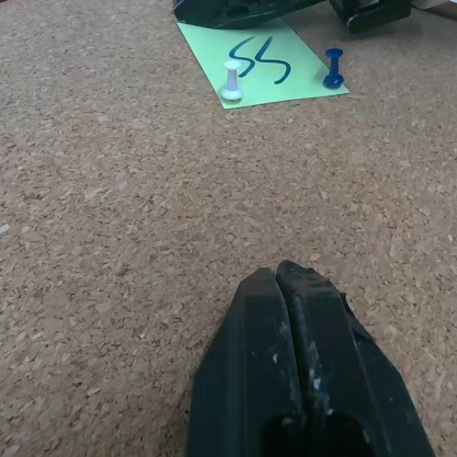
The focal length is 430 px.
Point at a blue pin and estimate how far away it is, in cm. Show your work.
Location: (333, 68)
Endpoints: (333, 48), (333, 88)
Size in pixels = 88 − 48 = 40 px
Actual size ≈ 1.5 cm
Distance from the camera = focal length × actual size ÷ size in pixels = 430 × 1.5 ÷ 40 = 16.1 cm
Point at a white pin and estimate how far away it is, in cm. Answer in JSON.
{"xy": [233, 80], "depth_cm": 15.6}
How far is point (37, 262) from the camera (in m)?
0.11
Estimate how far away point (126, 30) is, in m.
0.19
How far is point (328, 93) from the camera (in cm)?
16.7
